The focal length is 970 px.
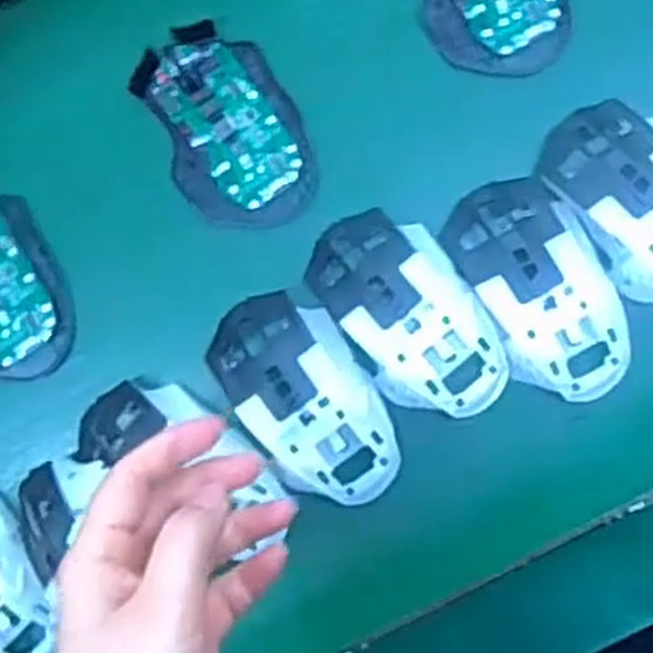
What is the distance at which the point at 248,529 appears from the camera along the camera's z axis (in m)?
0.395

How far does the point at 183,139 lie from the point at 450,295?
0.166m

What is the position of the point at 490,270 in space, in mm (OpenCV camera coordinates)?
(80, -28, 475)

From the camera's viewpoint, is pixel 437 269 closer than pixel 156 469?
No

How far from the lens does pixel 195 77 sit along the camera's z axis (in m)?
0.503

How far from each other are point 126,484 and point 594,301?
24.4 centimetres

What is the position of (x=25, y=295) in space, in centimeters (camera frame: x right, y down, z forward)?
(-16.2, -1.7, 51.6)

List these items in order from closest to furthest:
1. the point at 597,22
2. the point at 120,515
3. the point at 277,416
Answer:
1. the point at 120,515
2. the point at 277,416
3. the point at 597,22

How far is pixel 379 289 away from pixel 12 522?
0.749 feet

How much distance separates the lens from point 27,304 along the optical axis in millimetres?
516

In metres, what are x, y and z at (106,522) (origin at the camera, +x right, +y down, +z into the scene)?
(-0.080, 0.071, 0.356)

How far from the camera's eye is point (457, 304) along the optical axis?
474mm

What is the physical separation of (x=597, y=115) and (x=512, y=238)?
0.080 metres

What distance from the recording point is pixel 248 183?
1.672 feet

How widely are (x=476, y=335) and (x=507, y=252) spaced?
0.043 m

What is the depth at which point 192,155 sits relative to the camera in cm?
51.2

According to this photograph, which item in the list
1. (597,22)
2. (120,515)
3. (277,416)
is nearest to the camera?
(120,515)

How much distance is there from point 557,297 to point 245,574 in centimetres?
19.8

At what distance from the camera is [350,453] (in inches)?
19.19

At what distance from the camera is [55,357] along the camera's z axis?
1.702 feet

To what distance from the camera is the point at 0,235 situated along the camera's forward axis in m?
0.520

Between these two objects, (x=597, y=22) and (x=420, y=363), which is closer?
(x=420, y=363)
